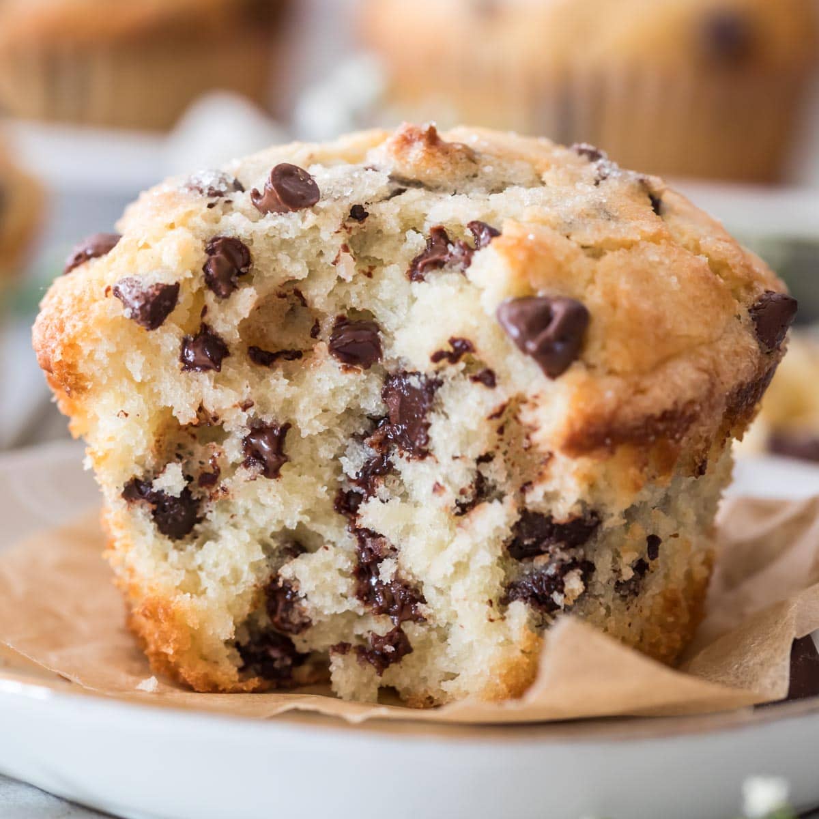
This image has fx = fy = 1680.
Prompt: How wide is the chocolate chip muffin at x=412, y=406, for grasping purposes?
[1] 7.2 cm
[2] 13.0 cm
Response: [1]

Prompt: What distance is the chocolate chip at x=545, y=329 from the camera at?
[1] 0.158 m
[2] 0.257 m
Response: [1]

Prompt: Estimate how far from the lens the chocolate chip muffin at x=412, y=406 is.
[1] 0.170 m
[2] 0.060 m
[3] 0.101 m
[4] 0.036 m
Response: [1]

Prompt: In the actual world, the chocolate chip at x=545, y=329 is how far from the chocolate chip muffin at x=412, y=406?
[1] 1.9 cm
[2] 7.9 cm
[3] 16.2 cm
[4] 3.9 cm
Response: [1]

